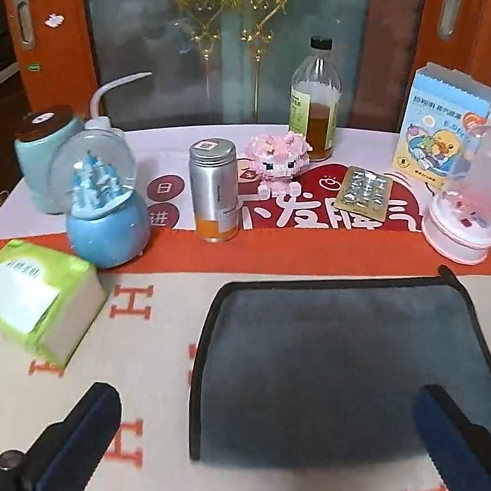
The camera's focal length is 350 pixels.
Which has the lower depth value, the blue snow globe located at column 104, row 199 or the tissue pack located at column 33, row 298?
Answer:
The tissue pack.
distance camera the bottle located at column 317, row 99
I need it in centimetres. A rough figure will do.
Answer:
~44 centimetres.
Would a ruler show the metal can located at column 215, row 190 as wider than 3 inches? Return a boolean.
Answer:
False
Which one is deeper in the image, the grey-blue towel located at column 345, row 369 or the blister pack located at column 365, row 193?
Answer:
The blister pack.
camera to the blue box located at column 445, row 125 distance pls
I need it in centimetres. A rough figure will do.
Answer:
~43 centimetres.
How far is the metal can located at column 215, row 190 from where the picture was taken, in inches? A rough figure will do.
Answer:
~14 inches.
